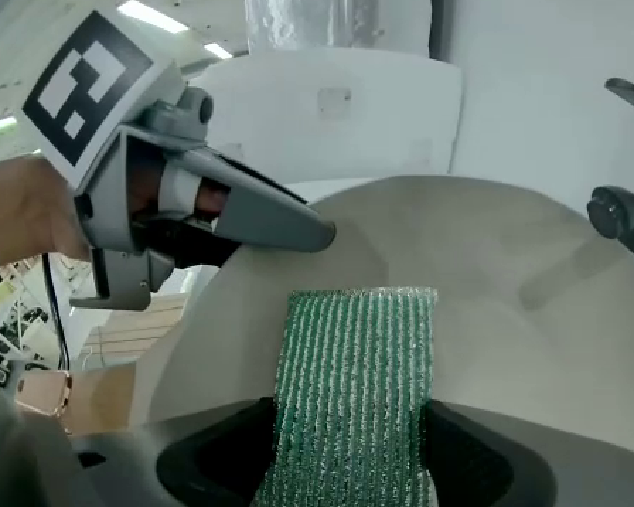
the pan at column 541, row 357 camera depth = 101 mm
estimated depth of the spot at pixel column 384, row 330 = 89 mm
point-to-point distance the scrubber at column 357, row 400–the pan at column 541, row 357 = 164 mm
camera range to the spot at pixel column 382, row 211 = 166 mm
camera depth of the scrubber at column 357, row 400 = 73 mm
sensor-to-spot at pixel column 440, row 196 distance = 157 mm
